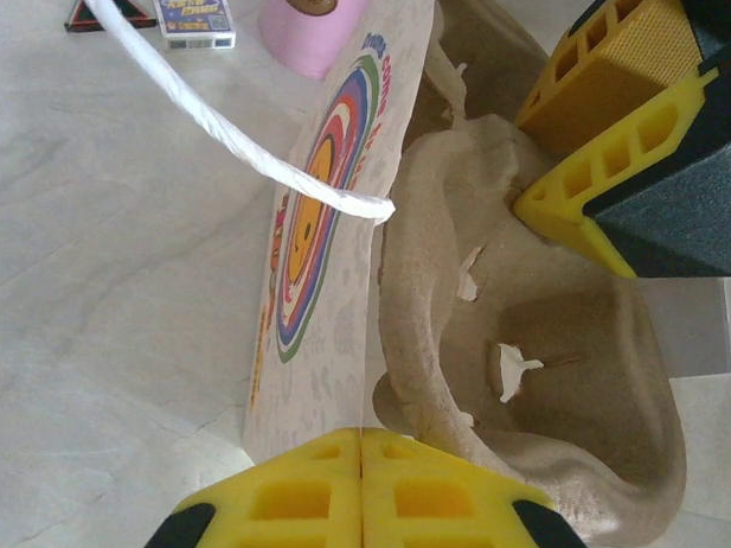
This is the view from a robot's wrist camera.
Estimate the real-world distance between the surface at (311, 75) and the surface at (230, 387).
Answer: My estimate is 0.285 metres.
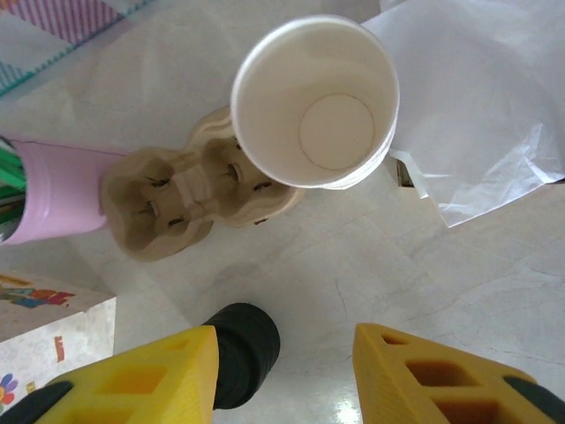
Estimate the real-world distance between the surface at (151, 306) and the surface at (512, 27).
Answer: My estimate is 0.485 metres.
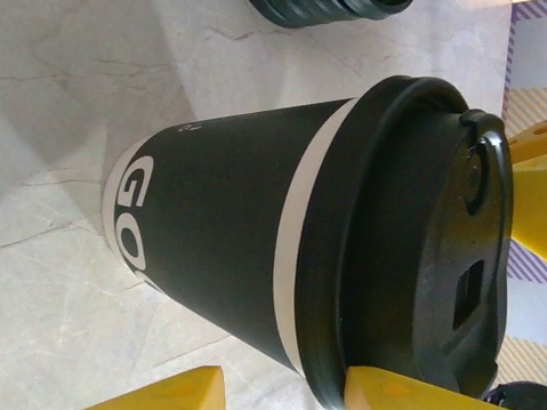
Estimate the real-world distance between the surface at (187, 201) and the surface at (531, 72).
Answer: My estimate is 0.621 metres.
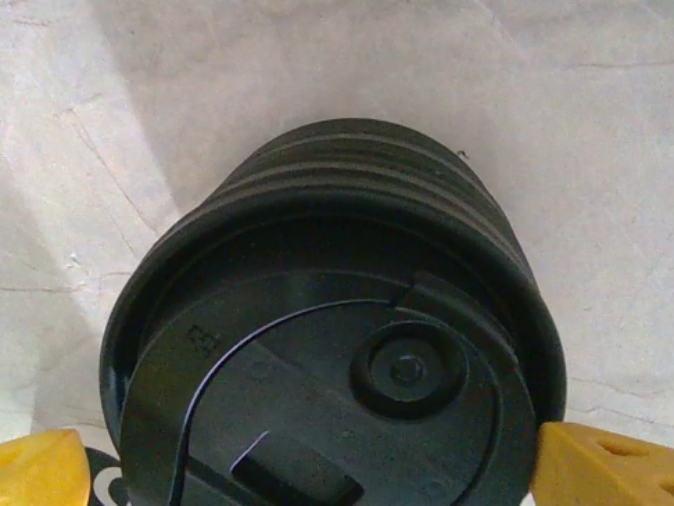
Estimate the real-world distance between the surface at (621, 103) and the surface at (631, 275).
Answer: My estimate is 0.048 metres.
